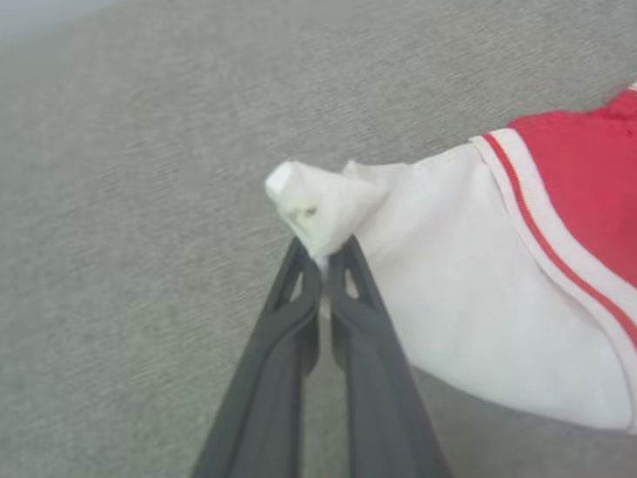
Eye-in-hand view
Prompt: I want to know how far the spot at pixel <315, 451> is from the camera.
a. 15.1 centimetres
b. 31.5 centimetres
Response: a

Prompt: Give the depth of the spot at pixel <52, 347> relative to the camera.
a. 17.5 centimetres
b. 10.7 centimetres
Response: a

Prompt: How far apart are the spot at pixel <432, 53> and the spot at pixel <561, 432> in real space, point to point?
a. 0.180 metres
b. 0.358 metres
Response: a

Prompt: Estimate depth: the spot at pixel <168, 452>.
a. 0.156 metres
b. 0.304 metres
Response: a

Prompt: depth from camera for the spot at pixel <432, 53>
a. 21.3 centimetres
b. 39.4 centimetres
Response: a

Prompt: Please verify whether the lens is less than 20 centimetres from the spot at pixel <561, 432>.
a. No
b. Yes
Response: b

